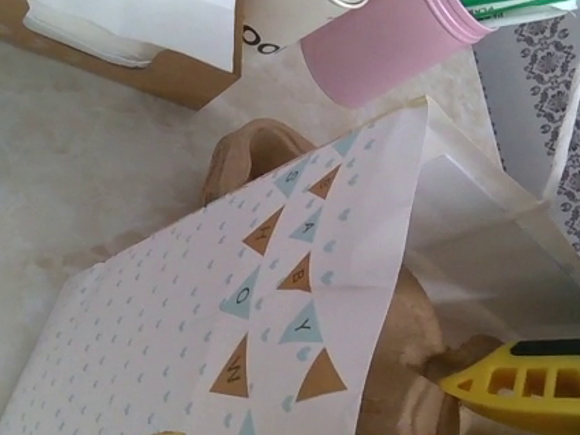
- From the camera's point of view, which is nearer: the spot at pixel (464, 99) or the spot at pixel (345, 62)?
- The spot at pixel (345, 62)
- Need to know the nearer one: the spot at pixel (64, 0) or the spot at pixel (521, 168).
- The spot at pixel (64, 0)
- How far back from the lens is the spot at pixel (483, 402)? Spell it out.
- Nineteen centimetres
